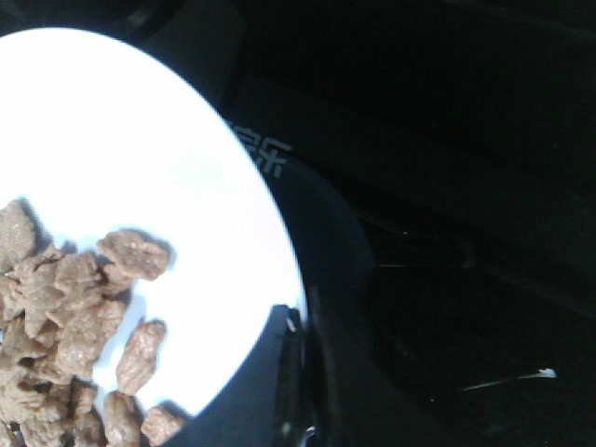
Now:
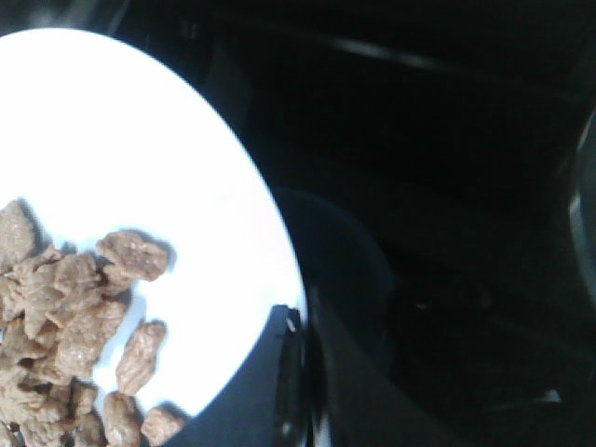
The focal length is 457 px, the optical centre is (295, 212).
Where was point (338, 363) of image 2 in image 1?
on the gripper
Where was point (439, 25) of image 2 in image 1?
out of view
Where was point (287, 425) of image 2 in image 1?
on the gripper
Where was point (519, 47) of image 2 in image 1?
out of view
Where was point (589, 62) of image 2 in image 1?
out of view
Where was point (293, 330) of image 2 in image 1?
on the gripper
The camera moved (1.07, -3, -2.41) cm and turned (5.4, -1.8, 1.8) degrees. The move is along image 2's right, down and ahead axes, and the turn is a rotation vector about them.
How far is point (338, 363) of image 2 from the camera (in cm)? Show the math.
Same point in image 1: it moves with the camera, so can't triangulate
Depth by eye ~ 8.2 cm
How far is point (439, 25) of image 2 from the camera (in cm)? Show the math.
Same point in image 1: out of view, so can't triangulate
Depth by eye ~ 22.1 cm
